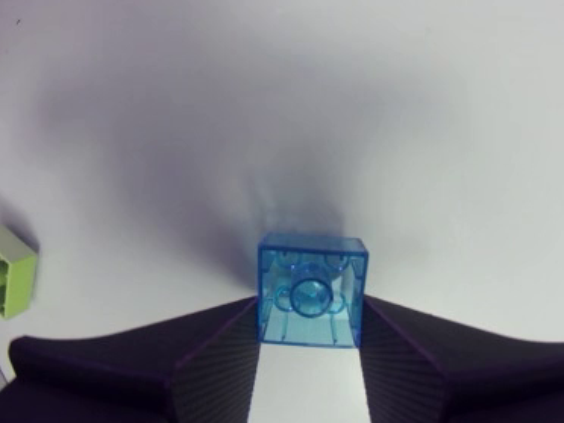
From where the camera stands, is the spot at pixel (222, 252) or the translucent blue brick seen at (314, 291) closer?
the translucent blue brick seen at (314, 291)
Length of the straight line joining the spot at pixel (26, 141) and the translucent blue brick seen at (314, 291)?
5.7 inches
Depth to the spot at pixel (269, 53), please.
4.6 inches
